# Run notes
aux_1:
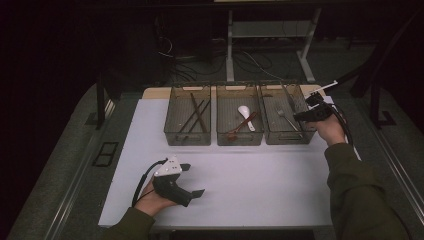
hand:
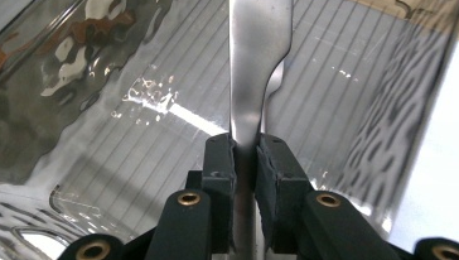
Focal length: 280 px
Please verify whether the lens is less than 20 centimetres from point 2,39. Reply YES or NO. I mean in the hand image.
YES.
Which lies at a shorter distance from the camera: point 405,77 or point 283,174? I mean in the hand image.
Point 283,174.
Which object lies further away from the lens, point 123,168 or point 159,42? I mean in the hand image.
Point 159,42.
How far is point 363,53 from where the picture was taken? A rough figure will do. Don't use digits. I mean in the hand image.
Twenty centimetres.
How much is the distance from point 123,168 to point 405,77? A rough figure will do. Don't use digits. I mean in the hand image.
Seventeen centimetres.
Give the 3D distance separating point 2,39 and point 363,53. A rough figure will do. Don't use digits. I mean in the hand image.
Twenty-one centimetres.
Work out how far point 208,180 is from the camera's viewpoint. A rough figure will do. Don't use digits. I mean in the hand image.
Seven centimetres.
